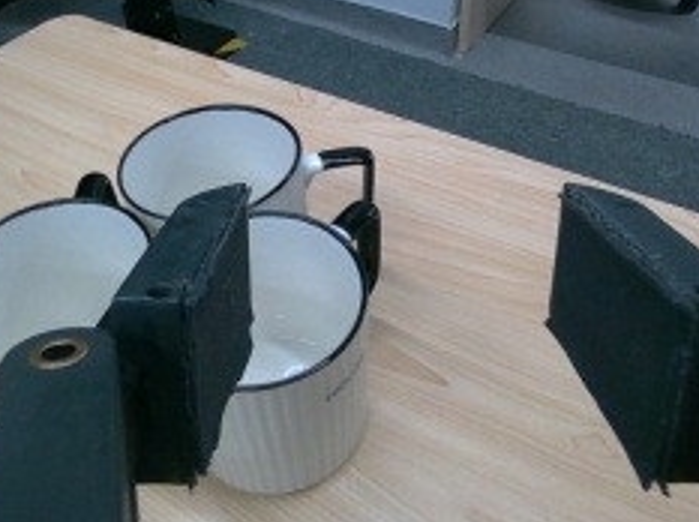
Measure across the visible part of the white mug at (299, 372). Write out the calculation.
Actual span ≈ 11.9 cm
Endpoints: (280, 493), (323, 223)
Span in the image = √((323 − 280)² + (493 − 223)²) = 273 px
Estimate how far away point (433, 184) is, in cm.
43.7
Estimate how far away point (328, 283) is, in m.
0.28
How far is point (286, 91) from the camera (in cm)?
52.0
